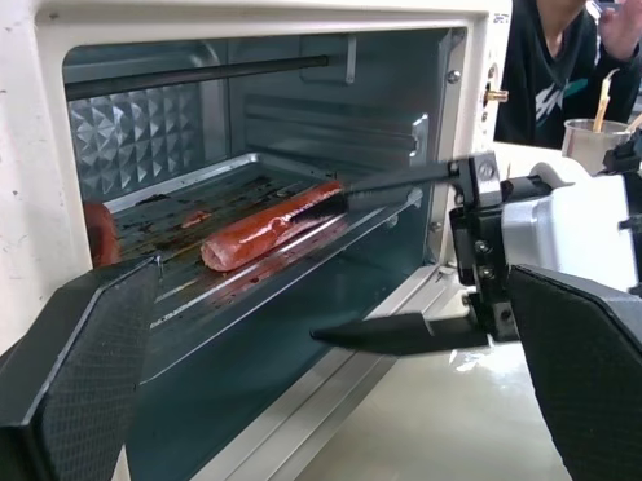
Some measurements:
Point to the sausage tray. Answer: x=273, y=245
